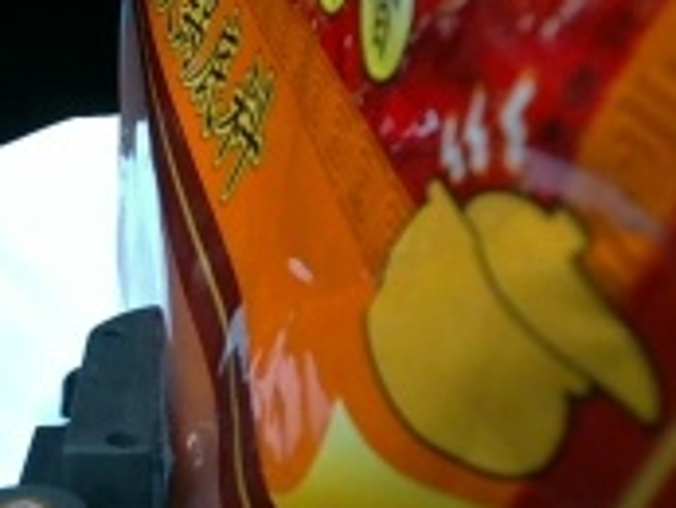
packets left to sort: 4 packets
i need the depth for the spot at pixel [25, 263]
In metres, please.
About 0.513 metres.
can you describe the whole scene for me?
a glossy orange and red packet fills most of the view, very close to the camera and a bit blurry. it has dark characters and a yellow pot-like drawing printed on it. on the left there's a dark grey part in front of a bright white area, with black above.
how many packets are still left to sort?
4 packets
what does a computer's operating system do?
it manages the computer's hardware and lets other programs run on it.
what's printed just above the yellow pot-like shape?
there are white wavy marks that look like steam just above it.
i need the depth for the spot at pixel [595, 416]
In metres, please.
Looks like 0.045 metres.
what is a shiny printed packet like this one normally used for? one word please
packaging
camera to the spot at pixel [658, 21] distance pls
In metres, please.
The depth is 0.043 metres.
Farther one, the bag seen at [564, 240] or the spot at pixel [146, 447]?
The spot at pixel [146, 447] is deeper.
